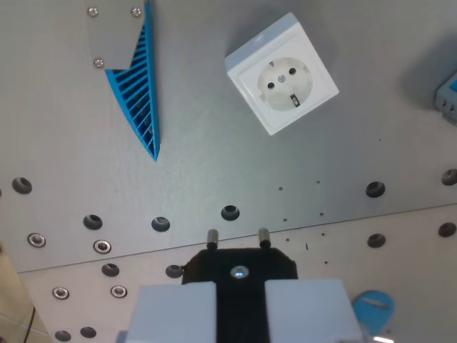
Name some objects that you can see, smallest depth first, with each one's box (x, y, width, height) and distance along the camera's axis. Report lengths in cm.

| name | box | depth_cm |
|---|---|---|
| metal screw | [87, 6, 11, 12] | 30.0 |
| metal screw | [131, 7, 12, 11] | 30.3 |
| metal screw | [94, 59, 10, 10] | 31.4 |
| white power socket | [225, 13, 114, 122] | 32.6 |
| blue plastic part | [106, 1, 54, 160] | 33.8 |
| gray metal plate | [0, 0, 457, 272] | 40.4 |
| metal screw | [28, 233, 18, 15] | 43.2 |
| metal screw | [94, 240, 17, 14] | 43.7 |
| gray metal plate | [19, 205, 438, 138] | 45.2 |
| metal screw | [52, 287, 17, 12] | 46.4 |
| metal screw | [111, 285, 16, 13] | 46.5 |
| blue plastic part | [353, 291, 42, 45] | 48.3 |

